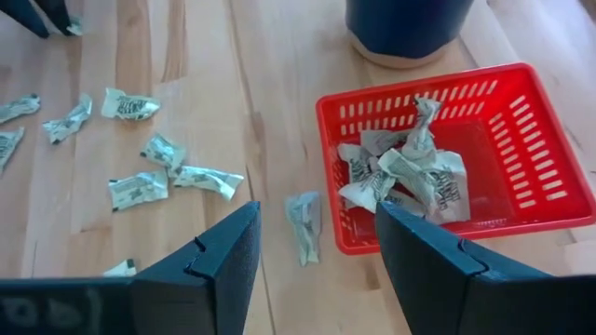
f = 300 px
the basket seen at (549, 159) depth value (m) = 0.197
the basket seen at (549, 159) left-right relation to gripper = right
